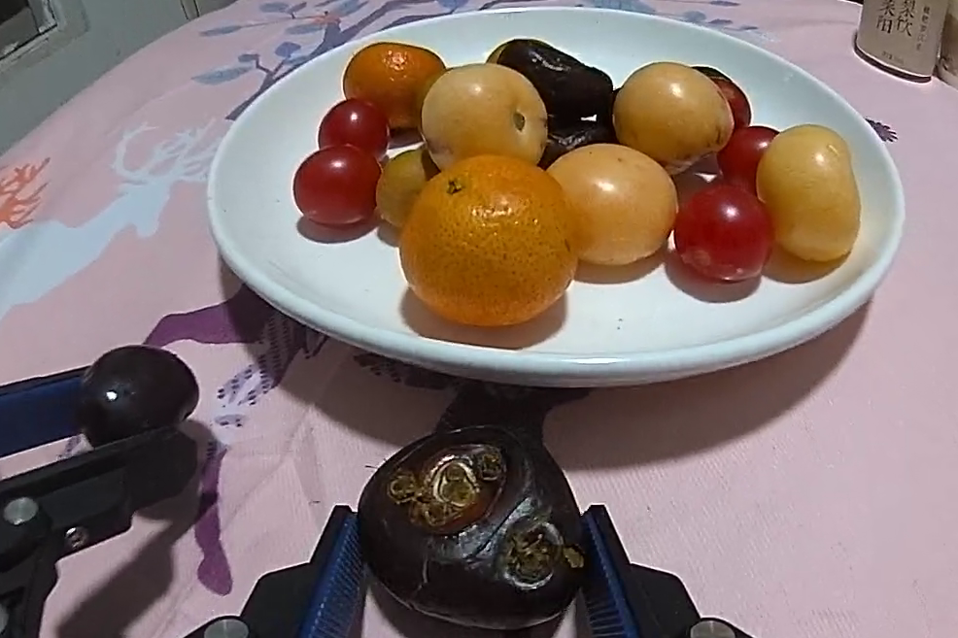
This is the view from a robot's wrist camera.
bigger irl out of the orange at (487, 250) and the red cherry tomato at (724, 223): the orange
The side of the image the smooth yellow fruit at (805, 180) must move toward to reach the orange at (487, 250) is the left.
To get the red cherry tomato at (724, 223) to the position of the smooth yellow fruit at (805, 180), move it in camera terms 3 centimetres to the right, 1 centimetre up and 1 centimetre back.
